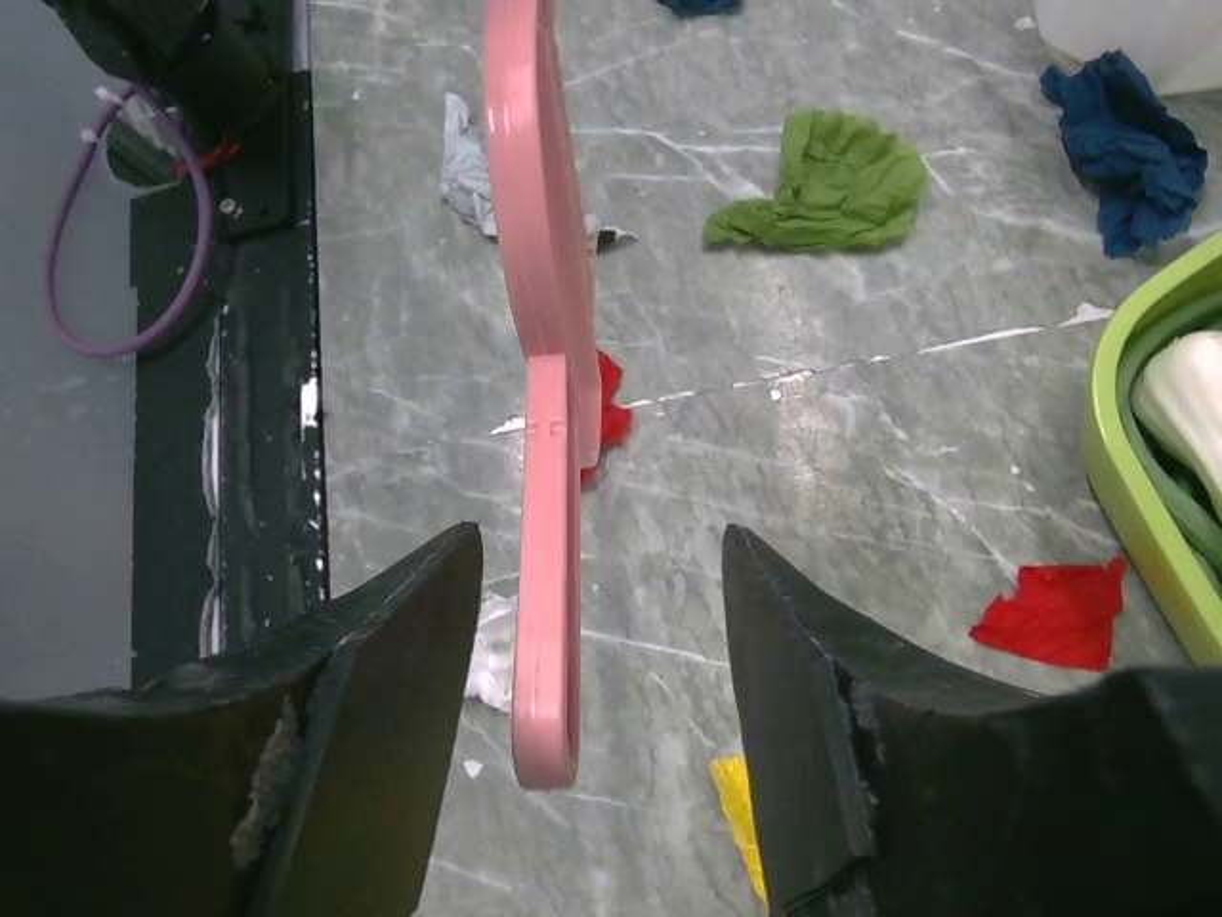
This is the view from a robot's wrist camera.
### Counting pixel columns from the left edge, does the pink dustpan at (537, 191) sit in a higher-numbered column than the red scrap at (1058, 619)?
No

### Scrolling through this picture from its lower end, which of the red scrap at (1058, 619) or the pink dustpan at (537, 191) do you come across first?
The red scrap

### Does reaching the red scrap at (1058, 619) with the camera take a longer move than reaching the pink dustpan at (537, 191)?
Yes

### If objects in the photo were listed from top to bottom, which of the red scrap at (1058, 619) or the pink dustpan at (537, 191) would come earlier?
The pink dustpan

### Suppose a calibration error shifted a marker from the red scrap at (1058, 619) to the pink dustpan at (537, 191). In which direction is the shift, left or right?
Left

